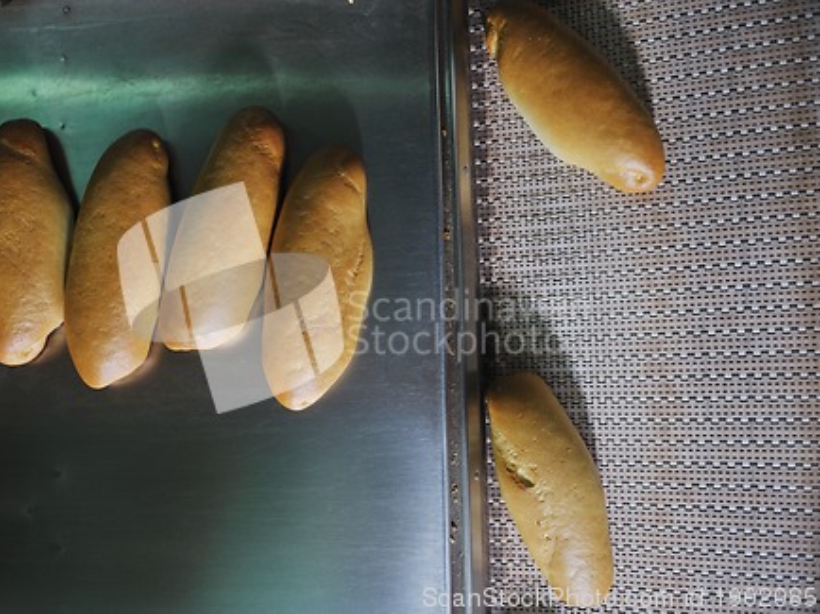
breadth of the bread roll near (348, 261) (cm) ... 6.3
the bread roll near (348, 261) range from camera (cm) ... 71.8
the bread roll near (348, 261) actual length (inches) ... 6.5
